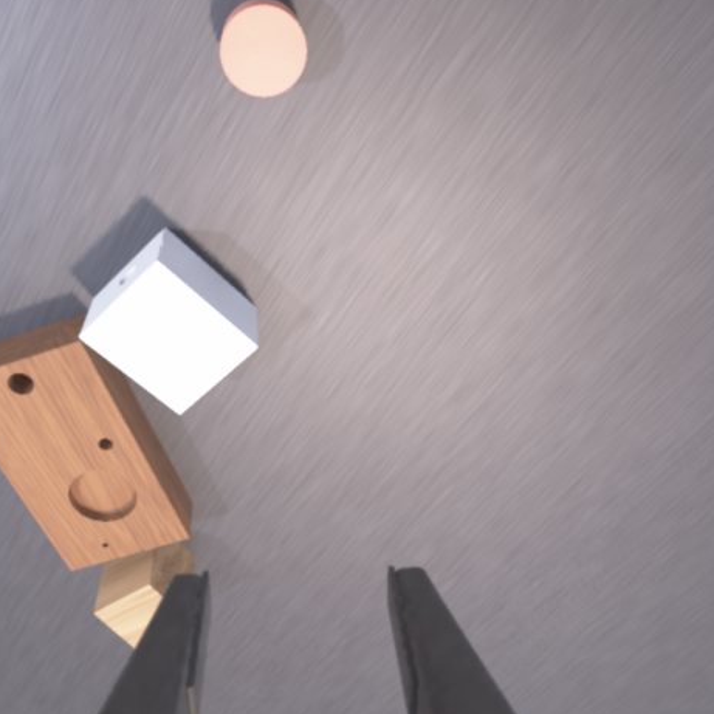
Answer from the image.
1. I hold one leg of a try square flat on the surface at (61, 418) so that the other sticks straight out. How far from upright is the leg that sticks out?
Approx. 0 deg.
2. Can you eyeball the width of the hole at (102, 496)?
Approx. 4 cm.
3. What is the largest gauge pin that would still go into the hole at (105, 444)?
Approx. 1 cm.
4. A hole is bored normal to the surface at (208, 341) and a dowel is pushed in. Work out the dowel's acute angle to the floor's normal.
Approx. 0 deg.
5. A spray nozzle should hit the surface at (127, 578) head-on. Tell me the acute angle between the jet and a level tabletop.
Approx. 0 deg.
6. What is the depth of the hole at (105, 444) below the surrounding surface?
Approx. 1 cm.
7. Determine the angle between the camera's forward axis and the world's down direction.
Approx. 32 deg.
